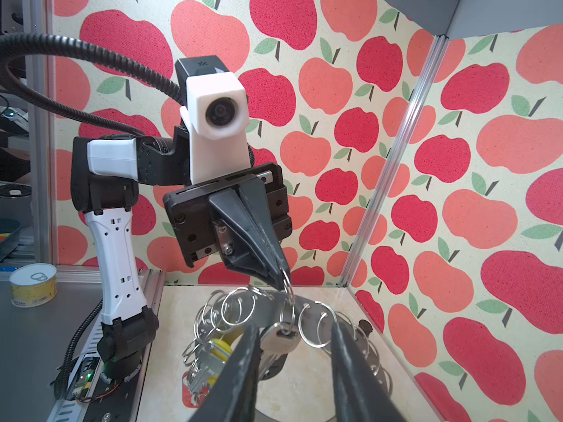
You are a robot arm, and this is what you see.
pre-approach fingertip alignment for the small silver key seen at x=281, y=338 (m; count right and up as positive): -0.007, -0.045
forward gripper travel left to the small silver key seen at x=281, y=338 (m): 0.031
